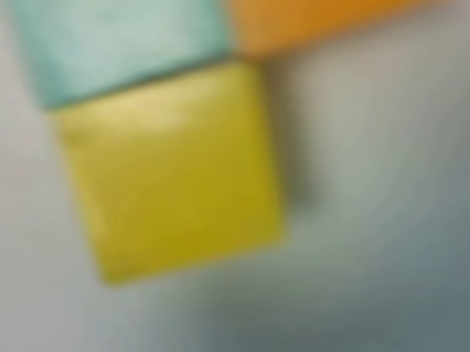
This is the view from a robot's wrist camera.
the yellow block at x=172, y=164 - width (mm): 40
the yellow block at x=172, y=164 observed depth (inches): 5.2
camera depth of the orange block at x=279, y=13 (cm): 12.7
